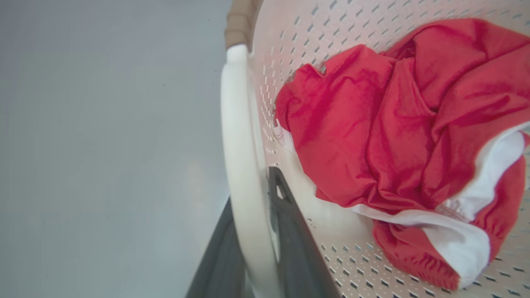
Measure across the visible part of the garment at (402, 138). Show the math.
True span ≈ 18.7 cm
Edges: (402, 39), (402, 269)
Span in the image = 269 − 39 = 230 px
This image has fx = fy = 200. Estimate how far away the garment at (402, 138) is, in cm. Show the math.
Distance = focal length × true span / span in the image = 200 × 18.7 / 230 = 16.3 cm
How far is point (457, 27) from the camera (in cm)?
15.0
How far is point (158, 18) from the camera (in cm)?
44.1
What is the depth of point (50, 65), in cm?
43.2
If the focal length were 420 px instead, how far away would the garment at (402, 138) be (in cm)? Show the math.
Distance = focal length × true span / span in the image = 420 × 18.7 / 230 = 34.1 cm
